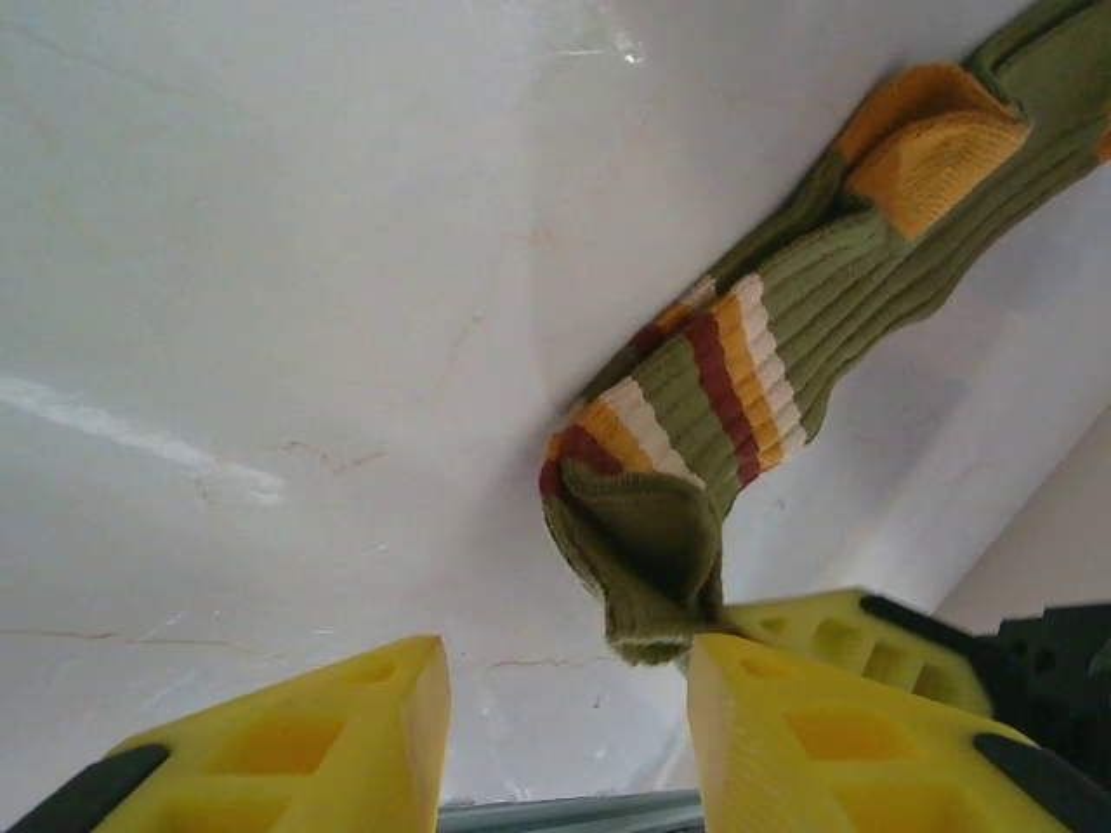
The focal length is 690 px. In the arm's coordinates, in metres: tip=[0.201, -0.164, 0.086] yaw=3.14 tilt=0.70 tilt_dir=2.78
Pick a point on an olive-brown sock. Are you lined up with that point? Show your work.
Olive-brown sock: pixel (764, 347)
Spot straight below the gripper: (348, 420)
Offset right in the image ≈ 0.118 m
Offset up in the image ≈ -0.025 m, ignoring height (the point only appears above the landing spot because of the viewpoint)
Image right, in the arm's axes = (cos(yaw), sin(yaw)) = (cos(3.14), sin(3.14)) = (-1.000, 0.002)
Image up, in the arm's axes = (-sin(yaw), cos(yaw)) = (-0.002, -1.000)
Move = offset right × image right + offset up × image up = 0.118 × (-1.000, 0.002) + (-0.025) × (-0.002, -1.000) = (-0.118, 0.025) m
Target = tip + move = (0.201, -0.164) + (-0.118, 0.025) = (0.083, -0.139) m
Distance to move = √((-0.118)² + 0.025²) = 0.121 m
Lined up (within 0.02 m)? 0.121 ≥ 0.02, so no
